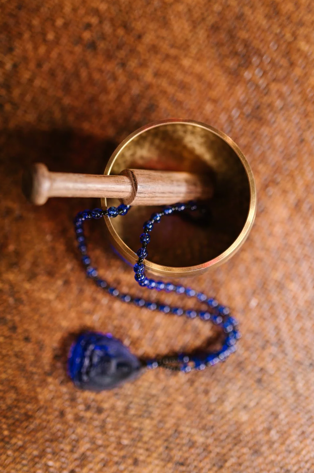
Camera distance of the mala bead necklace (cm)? It's about 51.7 centimeters away.
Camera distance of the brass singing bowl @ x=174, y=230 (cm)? It's about 50.8 centimeters away.
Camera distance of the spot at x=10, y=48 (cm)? It's about 50.3 centimeters away.
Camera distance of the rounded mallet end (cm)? It's about 36.1 centimeters away.
